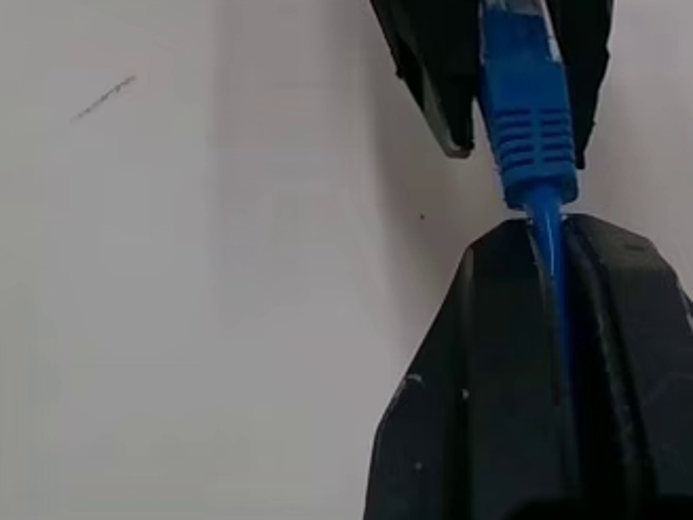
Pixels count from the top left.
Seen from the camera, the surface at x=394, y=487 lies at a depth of 6.4 centimetres.
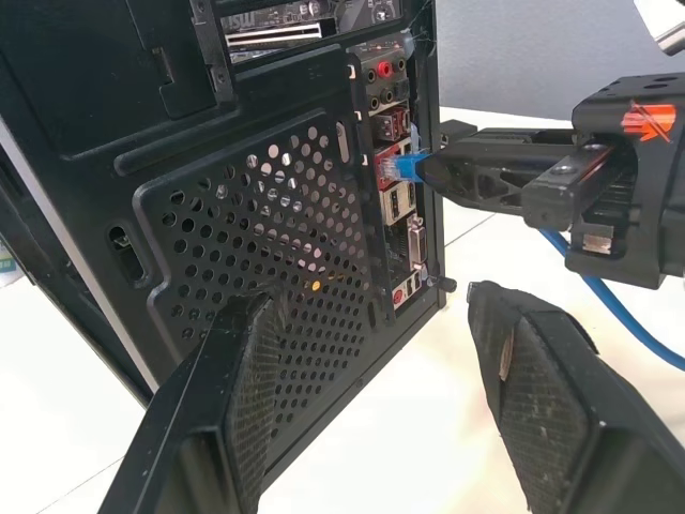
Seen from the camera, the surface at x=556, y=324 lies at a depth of 7.3 centimetres.
